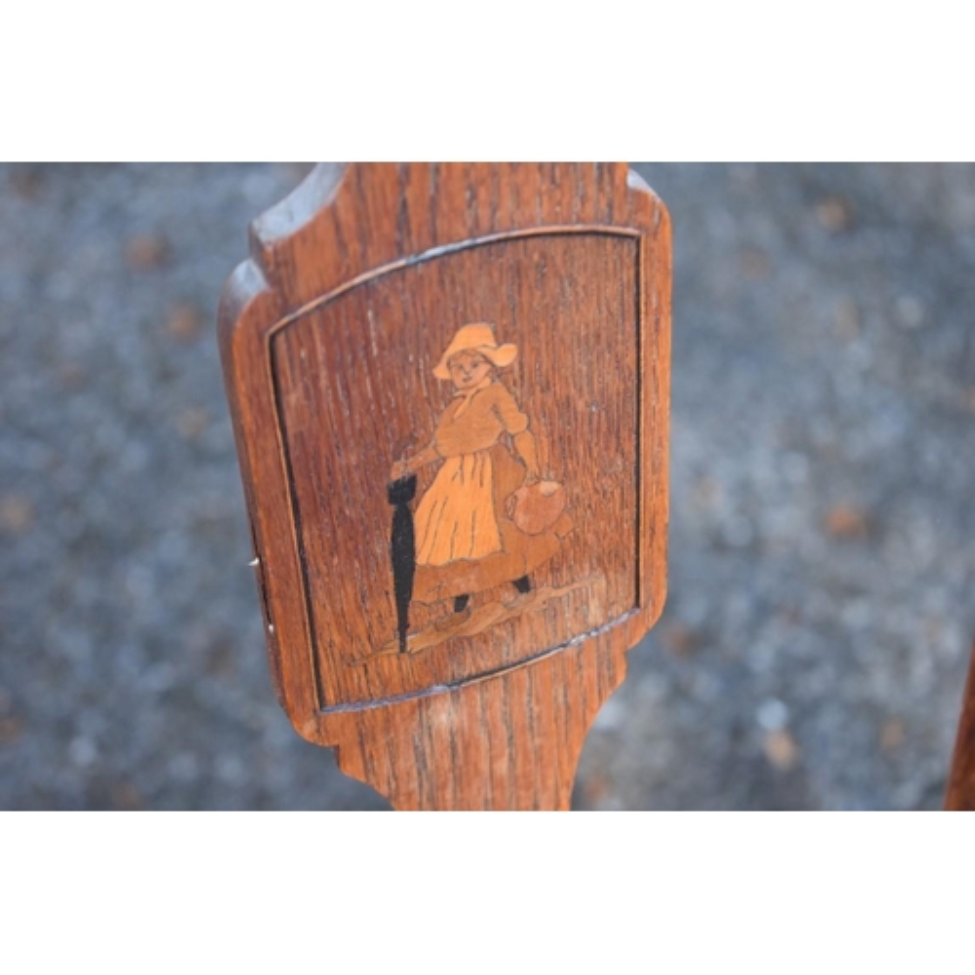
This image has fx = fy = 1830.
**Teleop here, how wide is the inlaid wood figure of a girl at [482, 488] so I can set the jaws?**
About 0.044 m, judging by the image.

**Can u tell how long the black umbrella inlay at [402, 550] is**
Roughly 0.045 m at its longest.

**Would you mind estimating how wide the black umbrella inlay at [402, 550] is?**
That'd be about 0.007 m.

